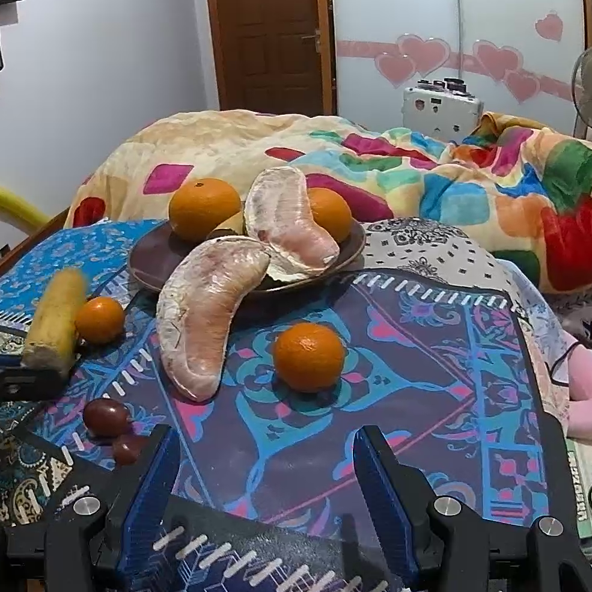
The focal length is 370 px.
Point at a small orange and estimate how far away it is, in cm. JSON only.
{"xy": [309, 353], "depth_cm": 17.6}
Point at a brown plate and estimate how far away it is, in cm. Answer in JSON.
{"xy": [159, 253], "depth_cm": 31.5}
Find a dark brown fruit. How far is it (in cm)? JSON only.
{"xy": [106, 418], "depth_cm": 16.7}
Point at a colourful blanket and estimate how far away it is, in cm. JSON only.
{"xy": [570, 210], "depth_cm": 43.5}
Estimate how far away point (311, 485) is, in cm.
14.7
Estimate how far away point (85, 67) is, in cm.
124.2
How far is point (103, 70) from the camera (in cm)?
135.5
